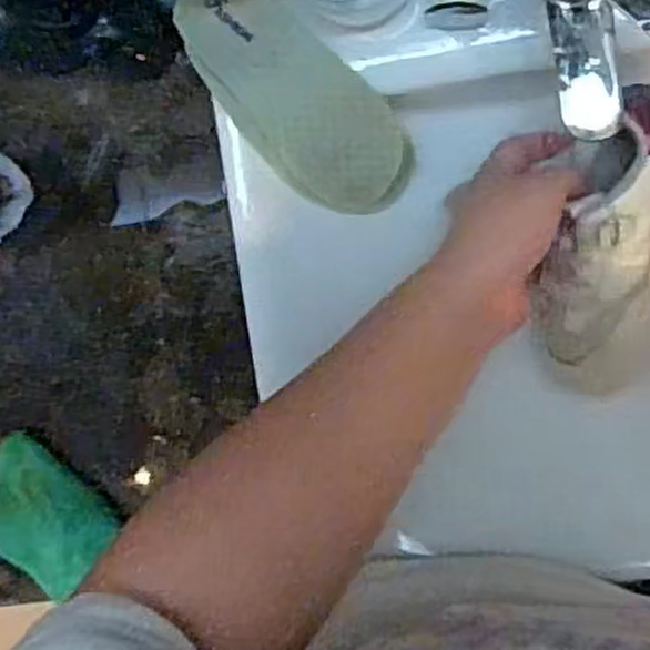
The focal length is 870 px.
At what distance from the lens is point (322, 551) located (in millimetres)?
424

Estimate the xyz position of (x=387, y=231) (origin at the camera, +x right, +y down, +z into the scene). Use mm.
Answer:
(44, -66, 591)

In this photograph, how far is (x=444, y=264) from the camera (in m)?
0.48

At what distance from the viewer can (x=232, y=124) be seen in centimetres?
56.1

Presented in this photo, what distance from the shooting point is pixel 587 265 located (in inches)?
20.15

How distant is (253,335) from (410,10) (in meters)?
0.23

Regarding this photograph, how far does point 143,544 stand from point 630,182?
313mm

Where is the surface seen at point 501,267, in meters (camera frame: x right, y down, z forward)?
(0.099, -0.033, 0.478)

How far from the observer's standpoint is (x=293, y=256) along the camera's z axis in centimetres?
57.8

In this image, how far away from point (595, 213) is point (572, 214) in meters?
0.01

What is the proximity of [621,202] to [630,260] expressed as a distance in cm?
4.0

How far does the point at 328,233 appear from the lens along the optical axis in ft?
1.91

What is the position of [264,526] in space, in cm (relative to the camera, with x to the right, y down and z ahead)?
(-2.6, 8.8, 41.9)

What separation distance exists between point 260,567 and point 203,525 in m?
0.03

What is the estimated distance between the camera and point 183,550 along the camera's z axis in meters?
0.40

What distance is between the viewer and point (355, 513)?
436 millimetres

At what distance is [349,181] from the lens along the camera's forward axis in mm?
572

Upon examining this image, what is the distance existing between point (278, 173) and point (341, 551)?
0.818ft
